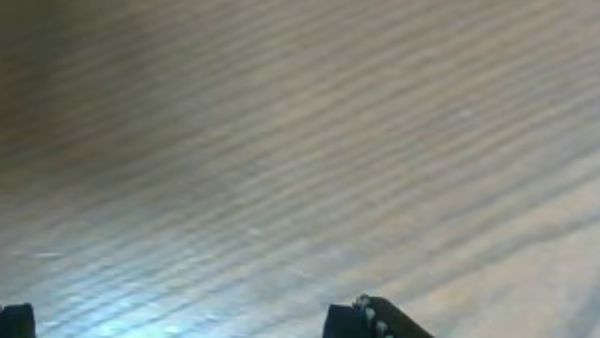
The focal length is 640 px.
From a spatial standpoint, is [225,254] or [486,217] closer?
[225,254]

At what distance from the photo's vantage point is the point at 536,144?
0.245m

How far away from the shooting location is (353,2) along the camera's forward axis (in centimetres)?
22.0

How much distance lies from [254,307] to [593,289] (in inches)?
4.94

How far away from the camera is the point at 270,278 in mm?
204

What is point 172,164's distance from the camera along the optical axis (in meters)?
0.193

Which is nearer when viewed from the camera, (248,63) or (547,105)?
(248,63)

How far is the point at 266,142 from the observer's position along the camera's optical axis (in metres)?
0.206

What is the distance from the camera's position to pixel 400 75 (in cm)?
22.6

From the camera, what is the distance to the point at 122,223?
0.614ft

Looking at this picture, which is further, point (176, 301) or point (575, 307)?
point (575, 307)

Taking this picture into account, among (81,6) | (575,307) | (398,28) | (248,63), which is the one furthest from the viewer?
(575,307)

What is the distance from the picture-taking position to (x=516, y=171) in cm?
24.2

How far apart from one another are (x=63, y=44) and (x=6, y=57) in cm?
1.7

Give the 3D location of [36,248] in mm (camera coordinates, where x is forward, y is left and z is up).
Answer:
(177, 76, -23)

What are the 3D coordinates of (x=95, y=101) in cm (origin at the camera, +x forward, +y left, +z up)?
(18.5, 6.2, 2.0)

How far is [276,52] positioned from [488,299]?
4.34 inches

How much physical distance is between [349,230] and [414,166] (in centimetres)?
3.2

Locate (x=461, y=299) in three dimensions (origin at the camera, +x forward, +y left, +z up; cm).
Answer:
(23.0, -5.2, -4.3)

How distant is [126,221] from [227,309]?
0.041 m

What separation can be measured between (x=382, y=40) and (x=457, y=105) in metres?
0.035

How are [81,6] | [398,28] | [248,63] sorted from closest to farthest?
[81,6]
[248,63]
[398,28]

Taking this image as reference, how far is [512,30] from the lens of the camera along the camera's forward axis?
0.244m
